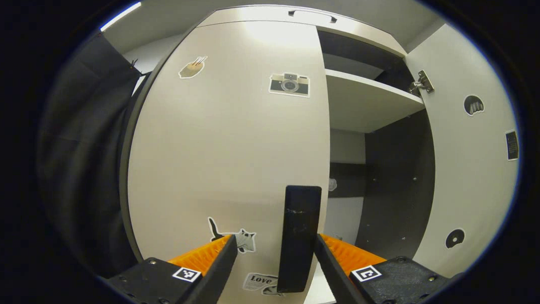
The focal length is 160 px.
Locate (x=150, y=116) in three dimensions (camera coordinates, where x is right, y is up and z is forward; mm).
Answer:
(-166, 57, 172)

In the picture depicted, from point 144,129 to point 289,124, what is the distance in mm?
194

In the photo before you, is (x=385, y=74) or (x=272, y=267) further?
(x=385, y=74)

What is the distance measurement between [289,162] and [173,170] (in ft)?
0.43

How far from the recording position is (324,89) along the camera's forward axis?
7.02 inches

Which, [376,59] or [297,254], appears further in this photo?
[376,59]

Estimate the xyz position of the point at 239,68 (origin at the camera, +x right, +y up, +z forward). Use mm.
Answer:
(-42, 125, 184)

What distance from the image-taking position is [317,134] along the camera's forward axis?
16.7 centimetres

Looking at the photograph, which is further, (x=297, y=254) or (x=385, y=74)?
(x=385, y=74)

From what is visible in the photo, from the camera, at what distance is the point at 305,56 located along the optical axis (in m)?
0.19

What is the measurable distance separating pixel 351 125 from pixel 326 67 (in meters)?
0.20

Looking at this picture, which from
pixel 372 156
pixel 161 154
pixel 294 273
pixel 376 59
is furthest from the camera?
pixel 372 156

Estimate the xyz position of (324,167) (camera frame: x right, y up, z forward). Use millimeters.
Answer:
(56, -18, 159)

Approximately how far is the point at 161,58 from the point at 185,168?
236 millimetres

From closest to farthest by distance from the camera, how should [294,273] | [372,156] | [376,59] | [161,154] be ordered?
[294,273] < [161,154] < [376,59] < [372,156]

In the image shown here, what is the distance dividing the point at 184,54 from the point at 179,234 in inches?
11.99

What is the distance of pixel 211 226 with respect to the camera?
0.15m

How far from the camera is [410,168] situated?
255 millimetres

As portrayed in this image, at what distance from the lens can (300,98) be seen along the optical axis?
0.575 feet

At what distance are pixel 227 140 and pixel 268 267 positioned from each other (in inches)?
6.80

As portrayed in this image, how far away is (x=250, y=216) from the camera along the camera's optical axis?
0.504 ft

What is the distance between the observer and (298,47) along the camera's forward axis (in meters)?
0.19

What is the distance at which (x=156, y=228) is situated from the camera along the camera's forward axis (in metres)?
0.15
